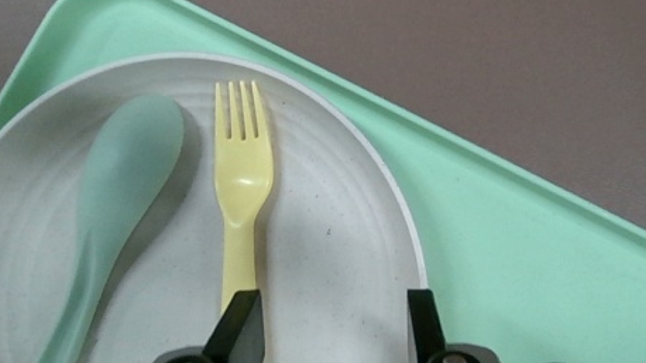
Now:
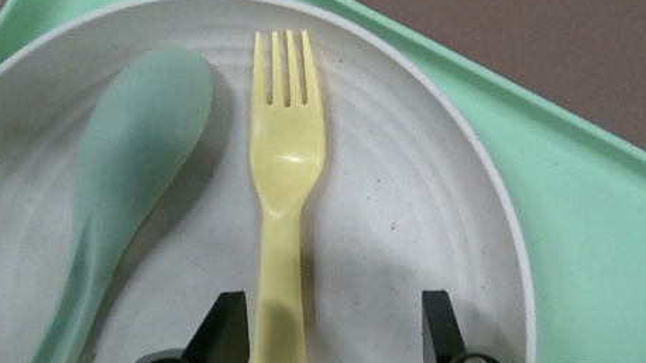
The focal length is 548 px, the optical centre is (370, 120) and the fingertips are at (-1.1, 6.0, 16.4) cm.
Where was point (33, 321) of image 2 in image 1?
[46, 314]
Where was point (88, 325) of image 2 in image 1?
[90, 317]
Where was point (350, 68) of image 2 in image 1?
[291, 109]
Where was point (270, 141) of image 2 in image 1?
[230, 167]
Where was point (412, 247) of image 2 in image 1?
[343, 248]
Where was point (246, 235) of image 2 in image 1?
[212, 242]
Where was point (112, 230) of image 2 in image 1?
[107, 241]
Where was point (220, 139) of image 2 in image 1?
[191, 165]
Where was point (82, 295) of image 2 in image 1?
[85, 293]
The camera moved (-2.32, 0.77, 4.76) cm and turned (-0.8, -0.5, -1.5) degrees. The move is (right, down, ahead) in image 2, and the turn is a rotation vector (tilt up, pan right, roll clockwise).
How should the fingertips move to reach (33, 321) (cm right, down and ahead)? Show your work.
In image 1: (46, 314)
Lens distortion: small
Without the rotation = (46, 314) rotated by (0.8, 0.5, 1.5) degrees = (49, 296)
Shift in y = 296 - 321 = -25 px
Pixels from centre = 296 - 120 = 176 px
Depth = (focal length * move down - pixels from centre * move ahead) / shift = (548 * 0.77 - 176 * 4.76) / (-25) = (421.96 - 837.76) / (-25) = -415.8 / (-25) = 16.6 cm
Right of the camera ≈ -10.4 cm
Down from the camera ≈ 6.1 cm
Offset = (right, down, depth) - fingertips = (-10.4, 6.1, 16.6) - (-1.1, 6.0, 16.4) = (-9.3, 0.1, 0.2) cm
Between the fingers? no
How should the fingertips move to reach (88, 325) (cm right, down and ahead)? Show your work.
In image 1: (90, 317)
Lens distortion: small
Without the rotation = (90, 317) rotated by (0.8, 0.5, 1.5) degrees = (92, 300)
Shift in y = 300 - 325 = -25 px
Pixels from centre = 300 - 120 = 180 px
Depth = (focal length * move down - pixels from centre * move ahead) / shift = (548 * 0.77 - 180 * 4.76) / (-25) = (421.96 - 856.8) / (-25) = -434.84 / (-25) = 17.4 cm
Right of the camera ≈ -9.1 cm
Down from the camera ≈ 6.6 cm
Offset = (right, down, depth) - fingertips = (-9.1, 6.6, 17.4) - (-1.1, 6.0, 16.4) = (-8.0, 0.6, 1.0) cm
Between the fingers? no
